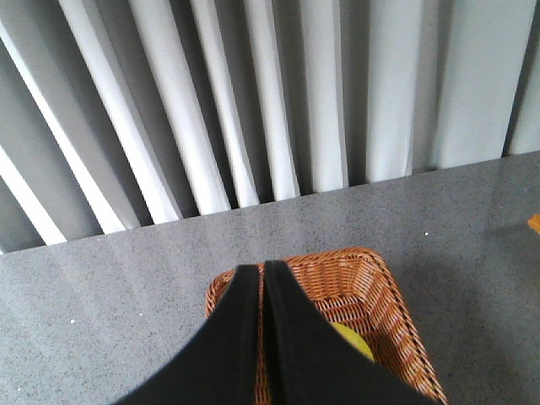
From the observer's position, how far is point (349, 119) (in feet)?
2.405

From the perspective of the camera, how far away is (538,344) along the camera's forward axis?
50.1cm

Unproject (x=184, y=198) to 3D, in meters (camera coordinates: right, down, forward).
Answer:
(-0.166, 0.029, 0.798)

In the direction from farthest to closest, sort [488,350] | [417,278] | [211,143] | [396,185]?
[396,185] > [211,143] > [417,278] > [488,350]

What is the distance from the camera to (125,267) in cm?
71.5

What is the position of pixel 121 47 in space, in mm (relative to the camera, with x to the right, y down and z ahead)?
(-218, -200, 612)

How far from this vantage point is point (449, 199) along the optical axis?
0.725 m

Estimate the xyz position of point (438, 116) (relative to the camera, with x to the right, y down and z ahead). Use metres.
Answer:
(0.299, -0.120, 0.742)

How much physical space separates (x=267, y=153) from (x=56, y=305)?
1.398ft

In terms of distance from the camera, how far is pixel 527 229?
64.2 centimetres

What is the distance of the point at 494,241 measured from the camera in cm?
63.7

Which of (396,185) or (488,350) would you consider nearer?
(488,350)

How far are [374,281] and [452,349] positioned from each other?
0.396ft

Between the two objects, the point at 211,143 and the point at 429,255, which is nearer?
the point at 429,255

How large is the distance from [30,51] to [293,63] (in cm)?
37.1

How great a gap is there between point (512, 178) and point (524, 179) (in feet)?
0.059

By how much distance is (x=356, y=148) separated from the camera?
0.773 metres

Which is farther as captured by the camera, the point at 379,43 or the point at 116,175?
the point at 116,175

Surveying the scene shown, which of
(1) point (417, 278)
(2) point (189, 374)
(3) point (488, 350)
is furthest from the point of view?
(1) point (417, 278)

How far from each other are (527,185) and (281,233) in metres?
0.431

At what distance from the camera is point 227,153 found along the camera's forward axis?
0.729 m

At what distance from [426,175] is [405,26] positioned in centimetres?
29.5

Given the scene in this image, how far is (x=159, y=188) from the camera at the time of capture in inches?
29.28
